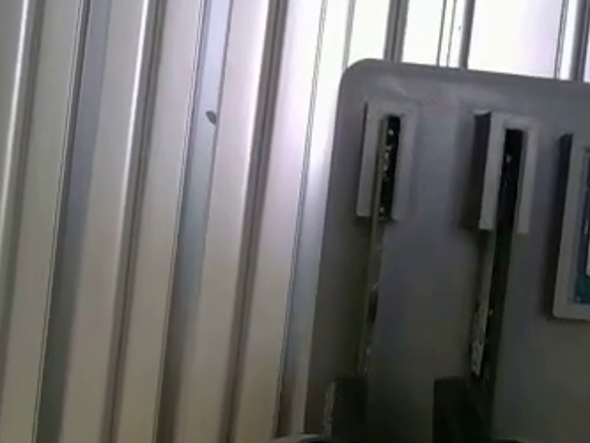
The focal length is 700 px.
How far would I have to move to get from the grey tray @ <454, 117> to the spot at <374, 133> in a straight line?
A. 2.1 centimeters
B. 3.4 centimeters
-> B
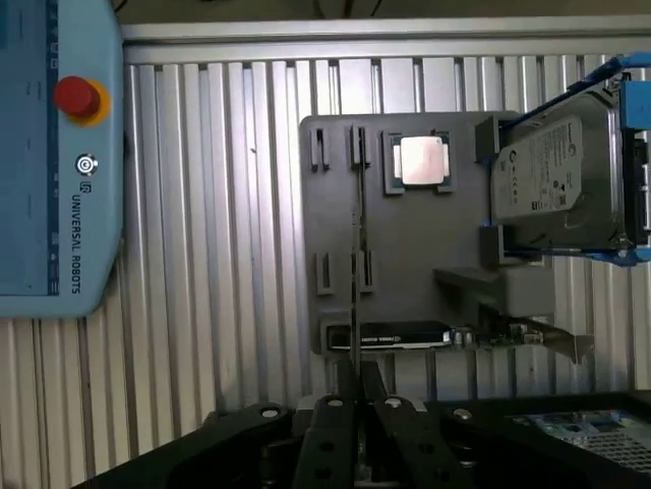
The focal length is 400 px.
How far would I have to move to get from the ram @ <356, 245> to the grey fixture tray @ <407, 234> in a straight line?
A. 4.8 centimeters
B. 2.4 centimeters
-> A
